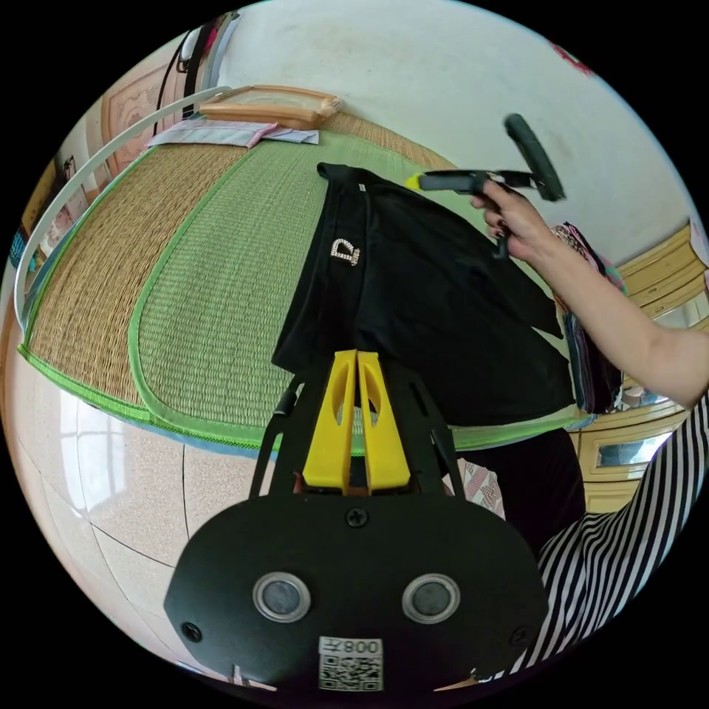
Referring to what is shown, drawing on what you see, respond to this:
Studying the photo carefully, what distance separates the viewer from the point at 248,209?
231 millimetres

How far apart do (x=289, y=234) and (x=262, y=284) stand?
3.65 inches

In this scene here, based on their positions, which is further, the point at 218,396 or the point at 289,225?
the point at 289,225

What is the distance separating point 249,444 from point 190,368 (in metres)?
0.10

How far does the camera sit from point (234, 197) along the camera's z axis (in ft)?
0.74

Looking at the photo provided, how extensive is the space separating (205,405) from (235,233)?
21.8 cm

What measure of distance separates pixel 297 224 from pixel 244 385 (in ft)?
0.76

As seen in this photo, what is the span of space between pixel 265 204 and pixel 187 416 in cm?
30.2

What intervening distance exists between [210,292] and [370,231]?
0.23 m

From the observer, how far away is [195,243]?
0.629 ft

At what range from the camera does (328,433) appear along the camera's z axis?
3.02 inches

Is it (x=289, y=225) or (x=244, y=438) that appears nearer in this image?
(x=244, y=438)

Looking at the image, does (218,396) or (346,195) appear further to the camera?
(346,195)

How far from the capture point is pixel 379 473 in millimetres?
64

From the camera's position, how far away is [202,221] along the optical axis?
0.656ft

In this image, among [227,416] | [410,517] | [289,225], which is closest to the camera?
[410,517]

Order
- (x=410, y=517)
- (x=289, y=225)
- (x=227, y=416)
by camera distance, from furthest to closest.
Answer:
(x=289, y=225) → (x=227, y=416) → (x=410, y=517)

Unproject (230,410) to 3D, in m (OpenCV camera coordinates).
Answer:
(-0.124, 0.047, 0.175)

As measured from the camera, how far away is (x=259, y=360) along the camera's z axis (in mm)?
198

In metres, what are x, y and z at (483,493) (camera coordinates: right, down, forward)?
(0.757, 0.802, 0.969)

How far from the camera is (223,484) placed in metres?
0.60

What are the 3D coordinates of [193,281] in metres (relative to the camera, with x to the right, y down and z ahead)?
(-0.189, -0.092, 0.184)

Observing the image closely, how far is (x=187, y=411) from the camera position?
6.21 inches
